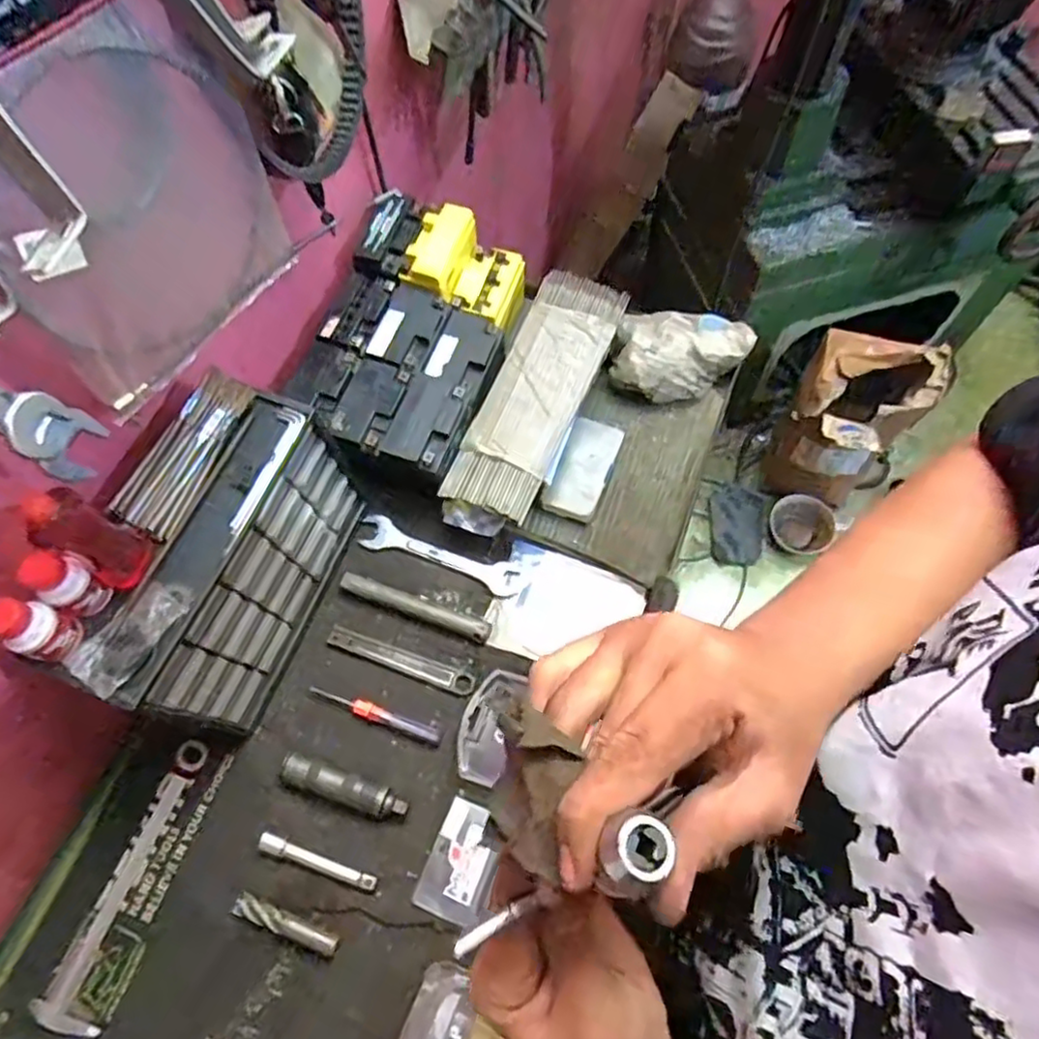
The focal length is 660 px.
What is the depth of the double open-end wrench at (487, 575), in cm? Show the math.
Edges: (360, 521), (528, 583)
Real size parallel to the image plane ≈ 21.2 cm
Apparent size = √((528 − 360)² + (583 − 521)²) = 179 px
Distance = focal length × real size / apparent size = 660 × 21.2 / 179 = 78.2 cm
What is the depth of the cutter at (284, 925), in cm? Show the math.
Edges: (235, 902), (337, 950)
Real size parallel to the image plane ≈ 10.6 cm
Apparent size = √((337 − 235)² + (950 − 902)²) = 113 px
Distance = focal length × real size / apparent size = 660 × 10.6 / 113 = 61.9 cm
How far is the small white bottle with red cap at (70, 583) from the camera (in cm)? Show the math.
Edges: (24, 559), (108, 603)
Real size parallel to the image plane ≈ 7.6 cm
Apparent size = √((108 − 24)² + (603 − 559)²) = 95 px
Distance = focal length × real size / apparent size = 660 × 7.6 / 95 = 52.8 cm
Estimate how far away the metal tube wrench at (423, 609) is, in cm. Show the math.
Edges: (340, 580), (489, 634)
Real size parallel to the image plane ≈ 17.9 cm
Apparent size = √((489 − 340)² + (634 − 580)²) = 158 px
Distance = focal length × real size / apparent size = 660 × 17.9 / 158 = 74.8 cm
